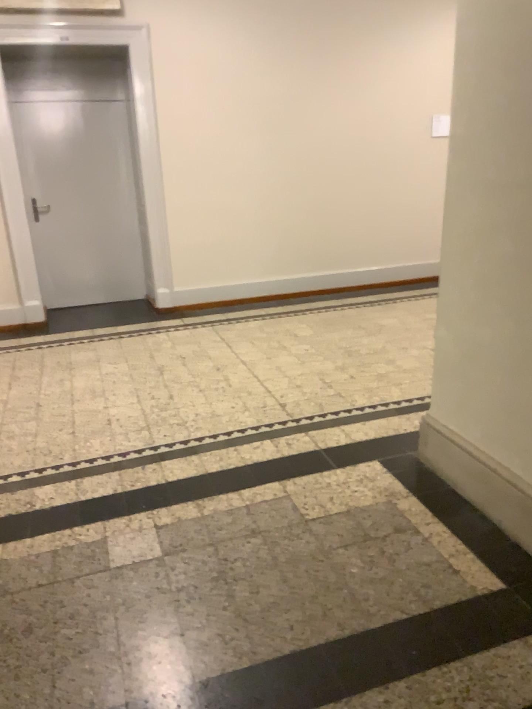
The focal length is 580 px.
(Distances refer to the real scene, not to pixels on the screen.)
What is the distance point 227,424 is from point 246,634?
1523mm

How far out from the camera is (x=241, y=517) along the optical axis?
2479 mm

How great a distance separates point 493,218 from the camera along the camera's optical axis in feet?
7.21

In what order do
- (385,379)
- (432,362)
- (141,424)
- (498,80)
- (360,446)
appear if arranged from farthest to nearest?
(385,379), (141,424), (360,446), (432,362), (498,80)

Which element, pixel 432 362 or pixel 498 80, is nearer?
pixel 498 80

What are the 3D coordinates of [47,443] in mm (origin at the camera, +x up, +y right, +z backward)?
(-528, -1191, -3186)

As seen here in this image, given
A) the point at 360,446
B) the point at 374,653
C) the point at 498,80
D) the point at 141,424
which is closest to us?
the point at 374,653

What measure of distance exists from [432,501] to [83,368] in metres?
2.76

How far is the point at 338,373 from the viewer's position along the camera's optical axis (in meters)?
3.97

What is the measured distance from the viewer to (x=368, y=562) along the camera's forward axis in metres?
2.18

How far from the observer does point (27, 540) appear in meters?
2.38

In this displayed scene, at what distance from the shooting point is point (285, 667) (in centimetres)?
176

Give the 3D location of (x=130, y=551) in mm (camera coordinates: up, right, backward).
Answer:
(-803, -528, -2287)

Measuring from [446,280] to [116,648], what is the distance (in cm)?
191

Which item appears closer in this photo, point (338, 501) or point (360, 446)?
point (338, 501)

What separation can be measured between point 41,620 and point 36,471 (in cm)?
106

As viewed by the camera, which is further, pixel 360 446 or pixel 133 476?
pixel 360 446

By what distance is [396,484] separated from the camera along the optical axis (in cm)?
267

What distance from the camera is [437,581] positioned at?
2074 mm

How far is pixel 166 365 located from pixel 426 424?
210cm

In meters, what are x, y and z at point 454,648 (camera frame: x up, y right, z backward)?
(-0.93, 0.59, -1.80)

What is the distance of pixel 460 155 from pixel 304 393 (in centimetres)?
181

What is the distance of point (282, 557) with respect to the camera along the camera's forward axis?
2.23m
